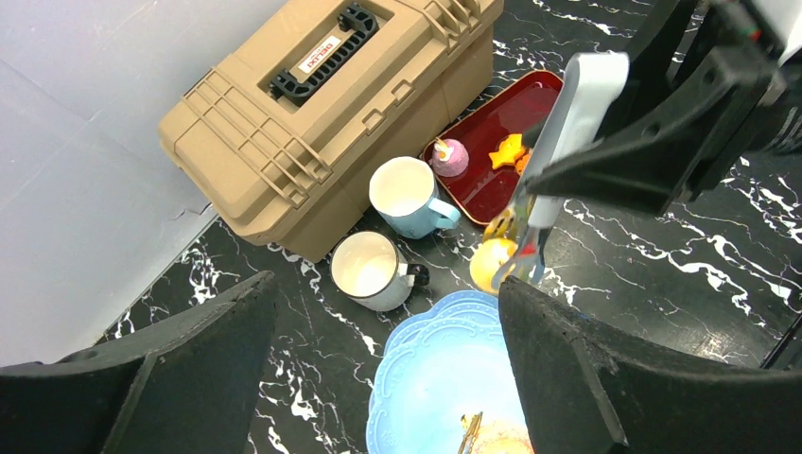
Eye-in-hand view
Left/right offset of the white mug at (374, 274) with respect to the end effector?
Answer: For the white mug at (374, 274): 2.0 centimeters left.
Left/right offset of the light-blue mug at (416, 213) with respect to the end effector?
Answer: For the light-blue mug at (416, 213): 3.0 centimeters right.
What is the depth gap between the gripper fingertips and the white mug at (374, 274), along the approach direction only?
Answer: 19.3 centimeters along the approach axis.
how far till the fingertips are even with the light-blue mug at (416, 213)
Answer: Roughly 25.2 centimeters.
